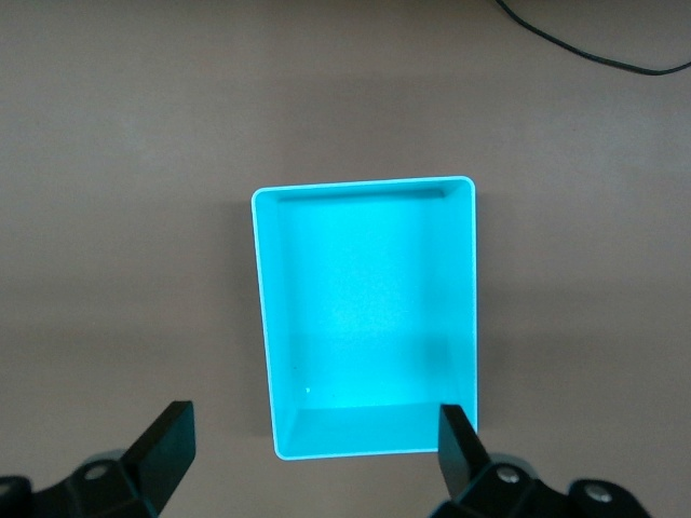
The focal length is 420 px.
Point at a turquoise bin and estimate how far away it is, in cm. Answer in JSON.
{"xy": [365, 263], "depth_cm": 55.9}
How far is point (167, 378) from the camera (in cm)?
58.7
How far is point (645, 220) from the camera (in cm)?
55.4
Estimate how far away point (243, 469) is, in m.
0.607
